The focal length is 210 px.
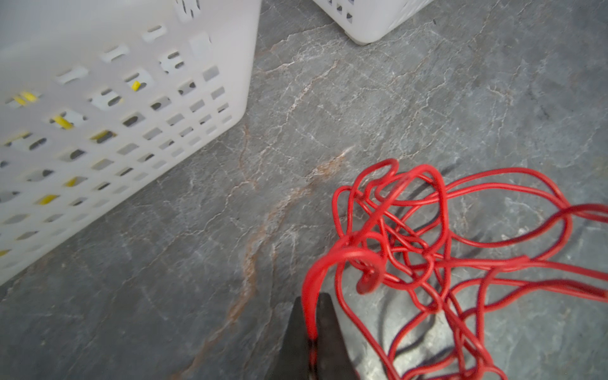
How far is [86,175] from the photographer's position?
8.6cm

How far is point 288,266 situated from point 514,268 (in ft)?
0.43

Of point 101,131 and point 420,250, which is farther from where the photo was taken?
point 420,250

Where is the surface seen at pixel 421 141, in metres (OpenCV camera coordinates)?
(0.081, -0.030, 0.153)

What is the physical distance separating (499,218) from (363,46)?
15.3 centimetres

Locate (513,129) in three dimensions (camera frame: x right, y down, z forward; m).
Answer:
(0.155, -0.040, 0.161)

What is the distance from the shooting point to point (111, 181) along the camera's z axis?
10.1cm

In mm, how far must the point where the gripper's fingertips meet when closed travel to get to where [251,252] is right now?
47

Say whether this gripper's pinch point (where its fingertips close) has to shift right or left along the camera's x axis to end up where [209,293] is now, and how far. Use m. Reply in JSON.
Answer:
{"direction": "left", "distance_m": 0.053}

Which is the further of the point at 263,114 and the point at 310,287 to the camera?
the point at 263,114

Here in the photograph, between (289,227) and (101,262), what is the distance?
10.5 centimetres

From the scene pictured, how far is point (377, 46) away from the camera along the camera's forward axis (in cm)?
17.4

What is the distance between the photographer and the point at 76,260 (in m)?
0.12

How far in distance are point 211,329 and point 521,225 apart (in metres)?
0.20

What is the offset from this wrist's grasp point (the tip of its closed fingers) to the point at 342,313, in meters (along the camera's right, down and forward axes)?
(0.020, 0.014, 0.024)

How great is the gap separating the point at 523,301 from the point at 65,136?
22.7cm

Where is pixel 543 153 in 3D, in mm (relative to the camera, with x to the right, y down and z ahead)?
(173, -23, 157)

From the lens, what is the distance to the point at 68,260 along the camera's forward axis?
0.12 metres

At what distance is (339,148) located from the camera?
14.7cm

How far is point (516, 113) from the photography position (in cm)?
16.6

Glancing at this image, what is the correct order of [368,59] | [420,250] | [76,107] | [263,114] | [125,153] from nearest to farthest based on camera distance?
1. [76,107]
2. [125,153]
3. [420,250]
4. [263,114]
5. [368,59]

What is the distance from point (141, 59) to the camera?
66 mm

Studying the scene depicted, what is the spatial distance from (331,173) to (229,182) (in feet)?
0.21

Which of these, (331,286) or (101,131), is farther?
(331,286)

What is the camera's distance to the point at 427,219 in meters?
0.14

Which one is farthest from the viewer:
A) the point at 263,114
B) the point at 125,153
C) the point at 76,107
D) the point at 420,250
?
the point at 263,114

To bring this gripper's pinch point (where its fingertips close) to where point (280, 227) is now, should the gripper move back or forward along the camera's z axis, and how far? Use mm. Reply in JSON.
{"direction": "forward", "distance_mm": 35}
